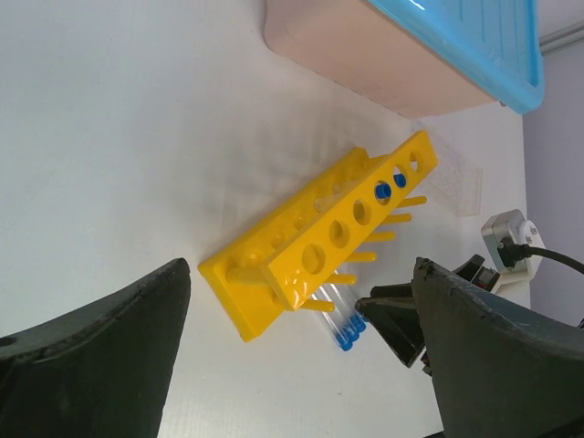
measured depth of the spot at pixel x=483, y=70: 34 cm.
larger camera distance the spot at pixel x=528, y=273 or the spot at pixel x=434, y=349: The spot at pixel x=528, y=273.
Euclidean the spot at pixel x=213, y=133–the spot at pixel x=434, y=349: 26 cm.
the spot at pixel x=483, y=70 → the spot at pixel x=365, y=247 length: 21 cm.
